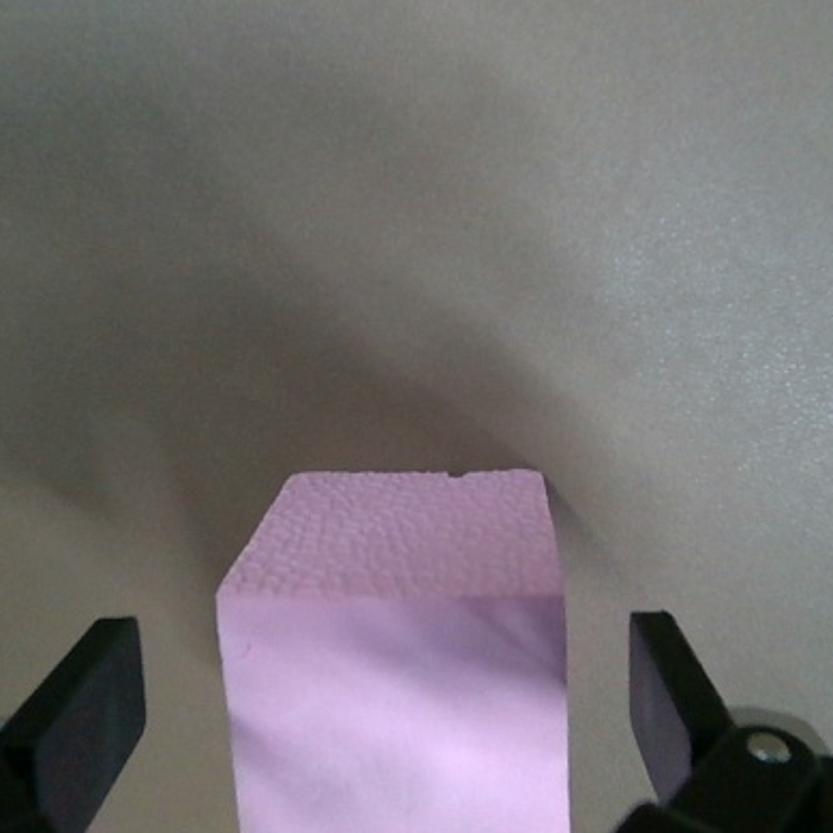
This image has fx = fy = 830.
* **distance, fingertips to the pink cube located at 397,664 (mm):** 26
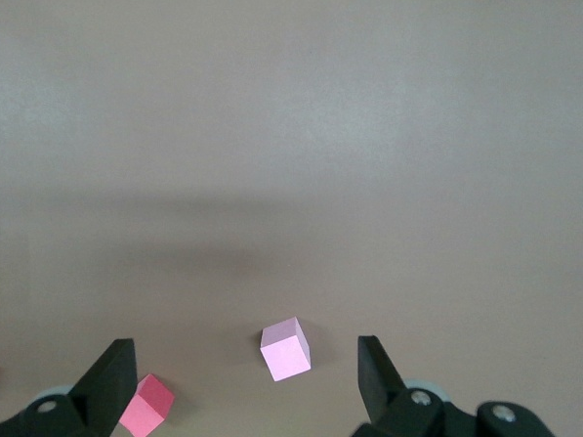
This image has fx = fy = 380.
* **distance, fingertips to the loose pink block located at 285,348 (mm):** 434
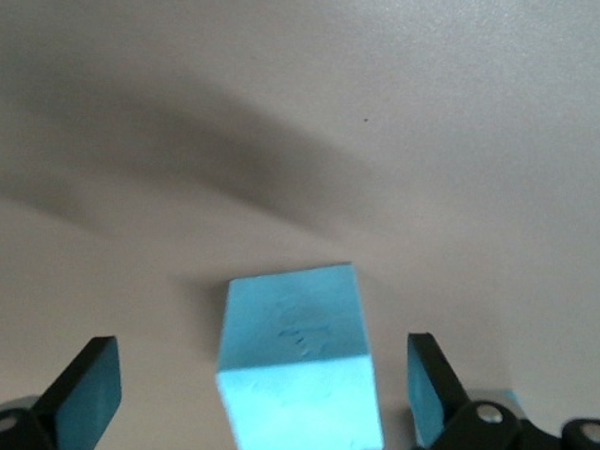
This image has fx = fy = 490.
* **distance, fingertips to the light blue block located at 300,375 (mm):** 37
